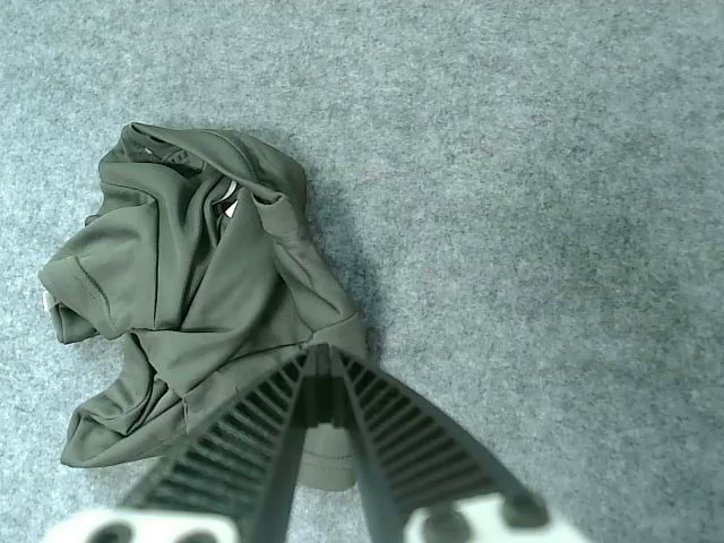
1. Which one is deeper in the image, pixel x=341, y=20 or the crumpled dark olive-green shirt at x=192, y=282?
A: the crumpled dark olive-green shirt at x=192, y=282 B: pixel x=341, y=20
B
2. Which one is deeper in the image, pixel x=536, y=292 or pixel x=492, y=506?
A: pixel x=492, y=506 B: pixel x=536, y=292
B
3. What's the distance from my viewpoint to pixel x=191, y=421?
A: 25.1 inches B: 11.6 inches
B
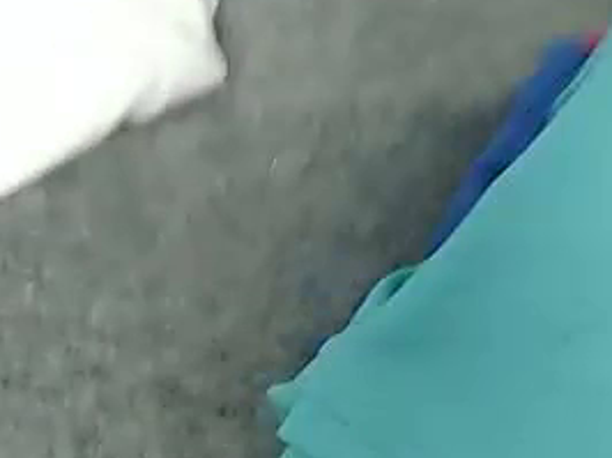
4. Which one is deeper in the image, pixel x=288, y=173 or pixel x=509, y=378?
A: pixel x=509, y=378 B: pixel x=288, y=173
B
5. What's the distance from my viewpoint to pixel x=93, y=275?
A: 108.6 inches B: 51.7 inches C: 11.7 inches D: 24.6 inches
C
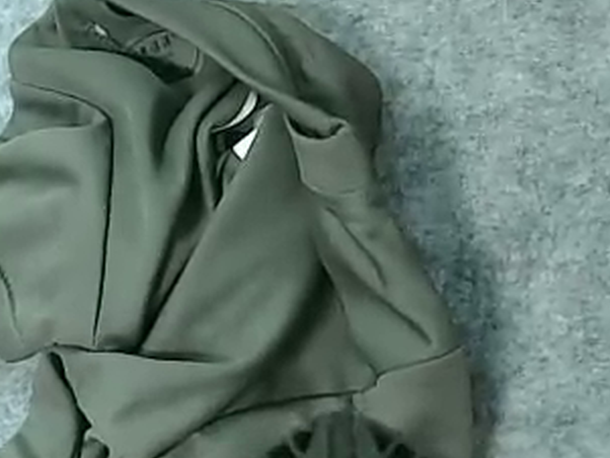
6. What's the distance from my viewpoint to the crumpled olive shirt at x=167, y=262?
A: 17.3 inches B: 11.6 inches C: 7.8 inches
B
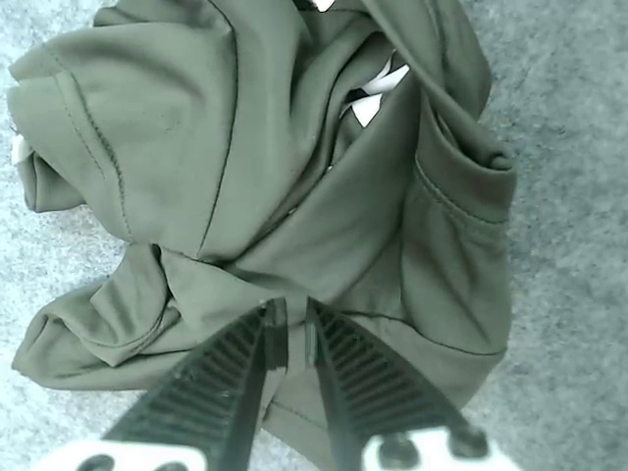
7. What's the distance from my viewpoint to the crumpled olive shirt at x=246, y=177?
A: 10.6 inches B: 6.0 inches
B
